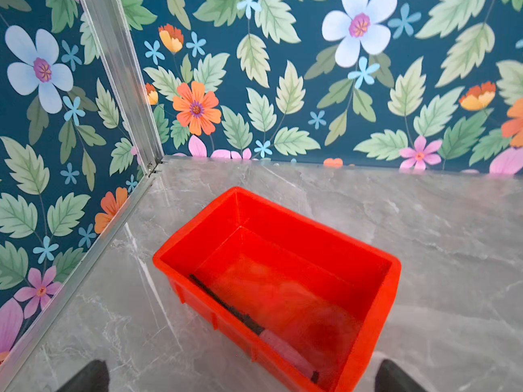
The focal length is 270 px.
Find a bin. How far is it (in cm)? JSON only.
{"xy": [290, 224], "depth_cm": 29.4}
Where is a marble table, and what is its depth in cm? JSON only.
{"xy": [500, 269], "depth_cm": 29.1}
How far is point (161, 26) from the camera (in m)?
0.413
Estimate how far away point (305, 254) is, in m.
0.304
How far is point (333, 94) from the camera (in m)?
0.417
